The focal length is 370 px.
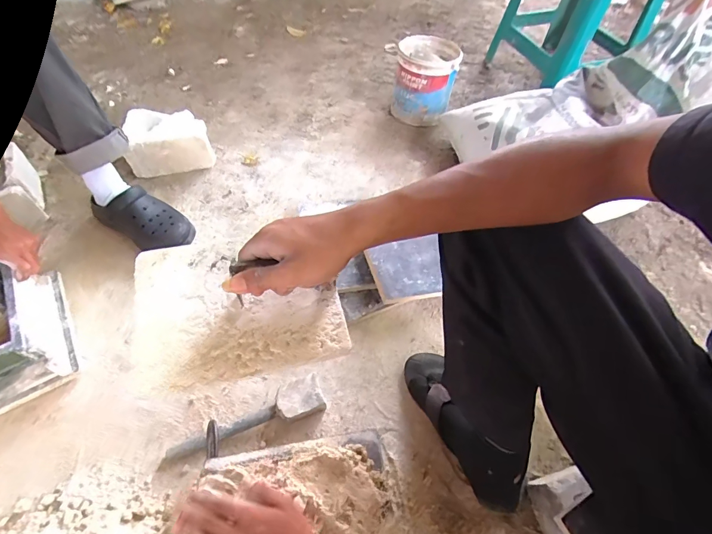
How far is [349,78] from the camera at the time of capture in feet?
4.272

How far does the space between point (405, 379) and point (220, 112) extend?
922 millimetres

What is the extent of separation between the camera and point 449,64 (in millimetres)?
1003

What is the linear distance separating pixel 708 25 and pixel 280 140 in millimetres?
940

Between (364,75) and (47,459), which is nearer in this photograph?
(47,459)

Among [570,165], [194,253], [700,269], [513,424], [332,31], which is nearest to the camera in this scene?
[570,165]

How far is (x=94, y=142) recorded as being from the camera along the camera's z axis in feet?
2.158

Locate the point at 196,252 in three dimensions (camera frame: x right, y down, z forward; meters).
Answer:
(-0.180, -0.016, 0.419)

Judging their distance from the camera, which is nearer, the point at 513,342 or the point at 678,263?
the point at 513,342

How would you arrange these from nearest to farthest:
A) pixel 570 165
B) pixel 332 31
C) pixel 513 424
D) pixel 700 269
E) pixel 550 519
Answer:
1. pixel 570 165
2. pixel 513 424
3. pixel 550 519
4. pixel 700 269
5. pixel 332 31

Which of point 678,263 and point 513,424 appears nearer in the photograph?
point 513,424

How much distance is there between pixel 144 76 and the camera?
120.0 cm

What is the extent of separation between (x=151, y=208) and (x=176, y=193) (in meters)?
0.114

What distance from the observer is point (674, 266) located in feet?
2.908

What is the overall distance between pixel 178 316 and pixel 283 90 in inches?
39.83

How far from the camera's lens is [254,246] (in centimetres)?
34.2

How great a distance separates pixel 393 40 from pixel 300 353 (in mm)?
1436

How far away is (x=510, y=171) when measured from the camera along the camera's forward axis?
1.077 feet

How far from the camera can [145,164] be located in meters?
0.893

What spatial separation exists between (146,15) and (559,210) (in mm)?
1676

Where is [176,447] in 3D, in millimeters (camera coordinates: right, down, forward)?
(-286, 289, 593)

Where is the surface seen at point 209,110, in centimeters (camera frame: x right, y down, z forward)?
(-43.2, -46.2, 109.8)

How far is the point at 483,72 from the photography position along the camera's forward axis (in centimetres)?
136.2
